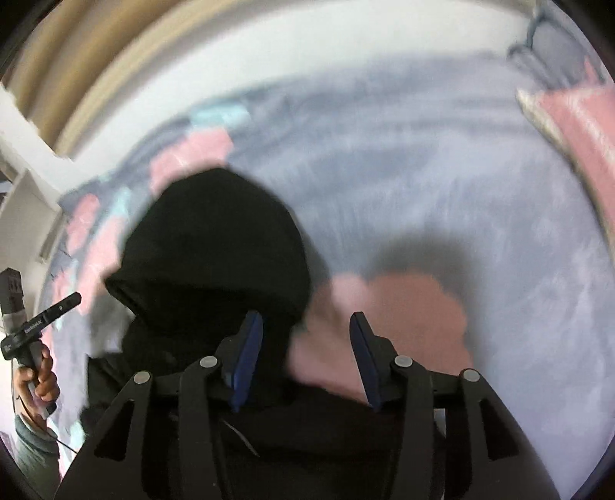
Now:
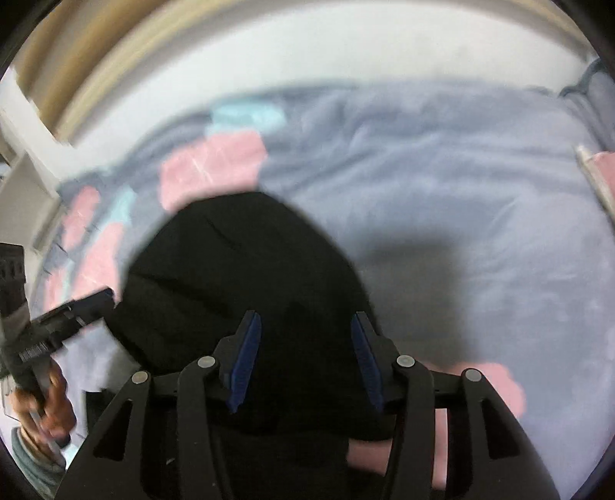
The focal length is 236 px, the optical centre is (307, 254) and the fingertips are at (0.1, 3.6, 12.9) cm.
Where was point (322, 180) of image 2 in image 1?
[275, 155]
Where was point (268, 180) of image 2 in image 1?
[234, 161]
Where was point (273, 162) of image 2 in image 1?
[238, 147]
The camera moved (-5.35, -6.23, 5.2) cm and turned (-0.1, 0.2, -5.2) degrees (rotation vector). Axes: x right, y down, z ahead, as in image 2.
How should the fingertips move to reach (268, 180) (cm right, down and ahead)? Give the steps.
Match in image 1: (234, 161)
Lens distortion: too large to triangulate
Estimated depth ~ 28.7 cm
Right of the camera ~ -5.1 cm
Down from the camera ~ -9.4 cm
Offset = (right, down, depth) - fingertips = (-5.1, -9.4, 28.7) - (0.1, 3.6, 12.9) = (-5.2, -13.0, 15.8) cm
Between the fingers? no
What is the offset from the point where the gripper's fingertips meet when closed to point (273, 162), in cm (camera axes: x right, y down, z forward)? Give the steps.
Match in image 1: (238, 147)
Lens distortion: too large to triangulate
Estimated depth ~ 29.7 cm
Right of the camera ~ -4.6 cm
Down from the camera ~ -12.4 cm
Offset = (right, down, depth) - fingertips = (-4.6, -12.4, 29.7) - (0.1, 3.6, 12.9) = (-4.7, -16.0, 16.8) cm
Between the fingers? no
